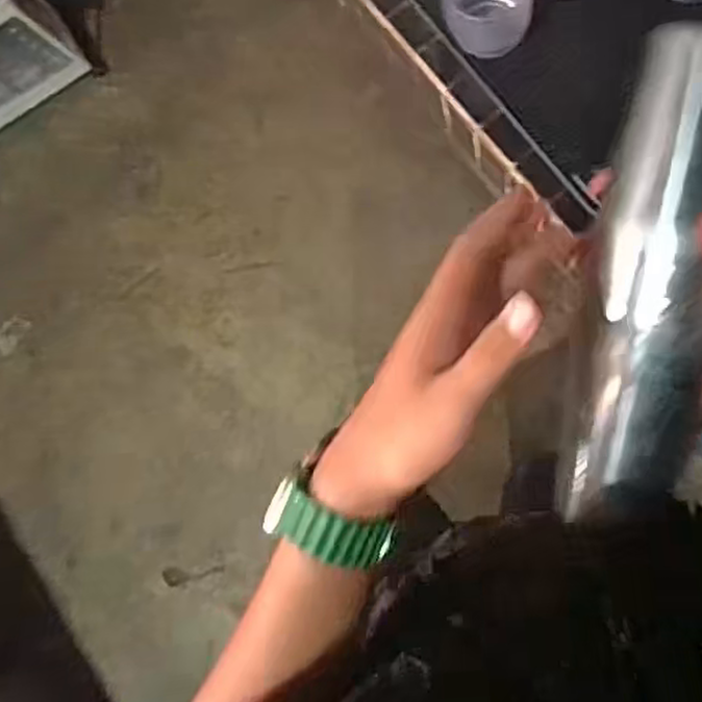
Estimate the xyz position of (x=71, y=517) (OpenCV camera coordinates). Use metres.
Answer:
(-0.558, 0.320, 1.712)

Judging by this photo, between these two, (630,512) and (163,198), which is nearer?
(630,512)

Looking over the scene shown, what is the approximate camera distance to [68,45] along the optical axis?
1747mm

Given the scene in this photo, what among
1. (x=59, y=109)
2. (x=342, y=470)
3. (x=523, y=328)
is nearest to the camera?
(x=523, y=328)

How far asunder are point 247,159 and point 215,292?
1.006 feet

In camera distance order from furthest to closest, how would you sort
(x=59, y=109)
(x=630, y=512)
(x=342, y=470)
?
(x=59, y=109), (x=630, y=512), (x=342, y=470)

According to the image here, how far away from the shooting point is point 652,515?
39.6 centimetres

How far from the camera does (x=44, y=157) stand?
1.777 m

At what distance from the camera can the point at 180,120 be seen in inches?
67.36

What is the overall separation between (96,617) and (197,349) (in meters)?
0.534

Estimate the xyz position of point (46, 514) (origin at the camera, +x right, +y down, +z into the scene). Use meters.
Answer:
(-0.609, 0.313, 1.717)

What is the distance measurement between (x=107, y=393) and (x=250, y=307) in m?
0.353

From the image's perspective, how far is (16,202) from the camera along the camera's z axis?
1.791 metres

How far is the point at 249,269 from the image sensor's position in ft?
5.528

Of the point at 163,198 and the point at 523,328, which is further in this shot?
the point at 163,198

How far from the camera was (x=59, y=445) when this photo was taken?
1.733 m

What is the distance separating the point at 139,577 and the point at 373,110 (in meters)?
1.063

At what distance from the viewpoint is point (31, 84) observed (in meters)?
1.753

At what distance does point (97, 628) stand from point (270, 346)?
61.4cm

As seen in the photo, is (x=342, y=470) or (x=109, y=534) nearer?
(x=342, y=470)

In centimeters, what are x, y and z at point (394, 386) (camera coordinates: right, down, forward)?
(2.3, 1.4, 35.2)

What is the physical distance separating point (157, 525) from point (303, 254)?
62.1cm

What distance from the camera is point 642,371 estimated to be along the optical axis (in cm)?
37.0
